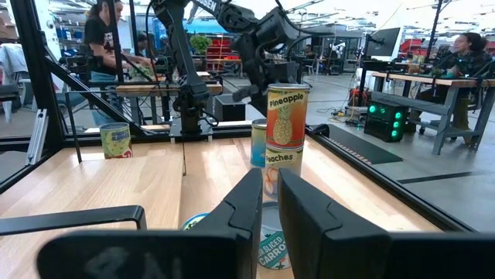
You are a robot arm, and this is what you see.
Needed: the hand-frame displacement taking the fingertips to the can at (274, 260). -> 0.8 inches right, 7.1 inches down and 5.0 inches forward
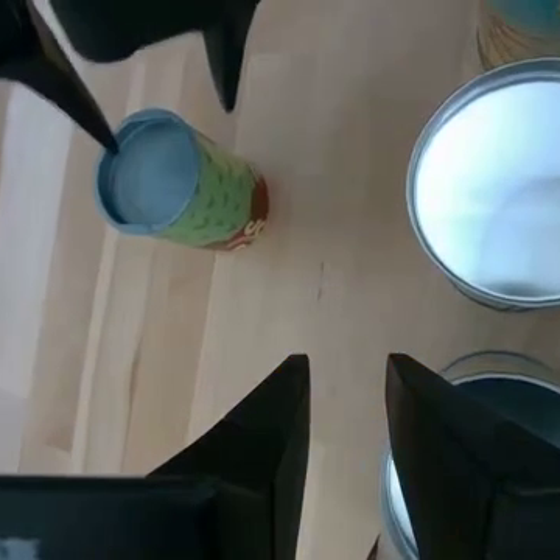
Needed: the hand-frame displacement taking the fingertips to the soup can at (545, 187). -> 2.3 inches right, 1.3 inches up and 1.7 inches forward
